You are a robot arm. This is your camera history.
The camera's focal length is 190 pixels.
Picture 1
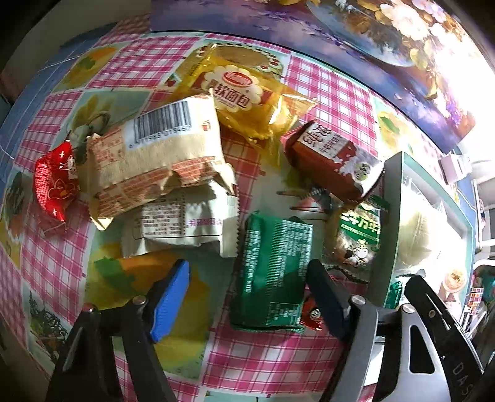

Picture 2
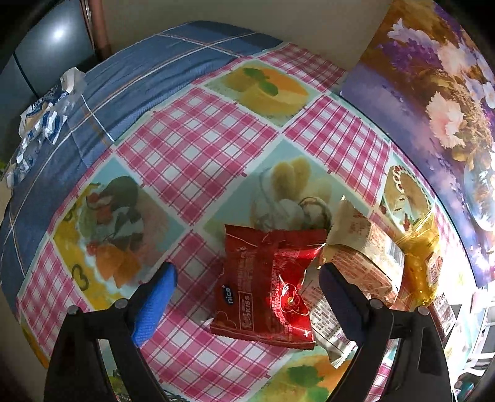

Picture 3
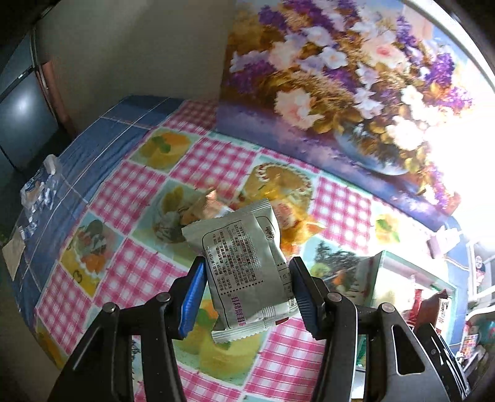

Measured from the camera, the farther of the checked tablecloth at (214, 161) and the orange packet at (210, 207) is the checked tablecloth.
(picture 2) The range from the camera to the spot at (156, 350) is 10.8 centimetres.
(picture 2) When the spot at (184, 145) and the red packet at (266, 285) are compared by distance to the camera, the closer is the red packet at (266, 285).
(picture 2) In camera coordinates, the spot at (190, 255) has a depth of 13.6 centimetres.
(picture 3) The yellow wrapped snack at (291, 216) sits 23.3 centimetres from the camera.
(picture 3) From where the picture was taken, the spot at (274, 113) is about 30.5 centimetres away.
